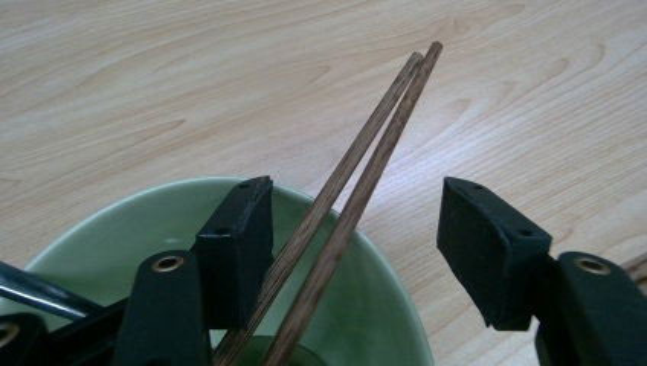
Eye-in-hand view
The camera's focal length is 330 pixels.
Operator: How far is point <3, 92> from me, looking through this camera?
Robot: 20.6cm.
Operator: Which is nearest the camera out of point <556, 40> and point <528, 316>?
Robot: Point <528, 316>.
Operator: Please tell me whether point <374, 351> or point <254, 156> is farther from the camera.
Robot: Point <254, 156>.
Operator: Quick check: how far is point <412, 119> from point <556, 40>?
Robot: 13.2cm.
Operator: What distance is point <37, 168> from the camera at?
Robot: 18.4cm.
